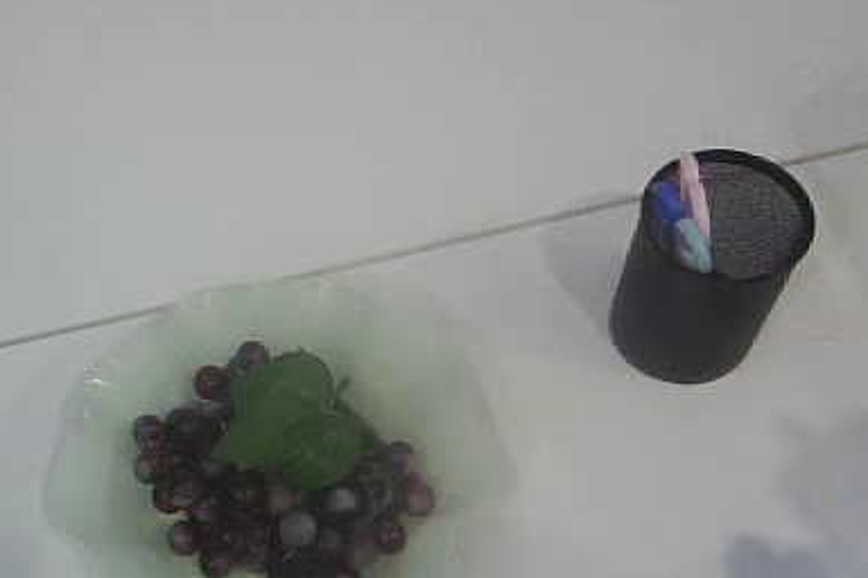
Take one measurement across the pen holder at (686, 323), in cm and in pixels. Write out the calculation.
Physical size ≈ 12.7 cm
Edges: (638, 369), (762, 159)
Size in the image = √((762 − 638)² + (369 − 159)²) = 244 px
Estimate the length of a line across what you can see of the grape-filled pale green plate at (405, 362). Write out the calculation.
Physical size ≈ 23.3 cm
Edges: (78, 548), (475, 379)
Size in the image = √((475 − 78)² + (548 − 379)²) = 431 px
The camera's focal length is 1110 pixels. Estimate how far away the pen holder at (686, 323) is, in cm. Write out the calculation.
Depth = focal length × physical size ÷ size in the image = 1110 × 12.7 ÷ 244 = 57.8 cm
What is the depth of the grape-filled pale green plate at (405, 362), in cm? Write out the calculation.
Depth = focal length × physical size ÷ size in the image = 1110 × 23.3 ÷ 431 = 60.0 cm
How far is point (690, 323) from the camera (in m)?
0.573
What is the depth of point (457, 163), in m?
0.714
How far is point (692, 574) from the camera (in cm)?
57.2
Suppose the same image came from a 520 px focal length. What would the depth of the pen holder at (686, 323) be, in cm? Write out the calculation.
Depth = focal length × physical size ÷ size in the image = 520 × 12.7 ÷ 244 = 27.1 cm
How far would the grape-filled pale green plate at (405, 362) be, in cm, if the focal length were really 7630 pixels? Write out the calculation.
Depth = focal length × physical size ÷ size in the image = 7630 × 23.3 ÷ 431 = 412.5 cm
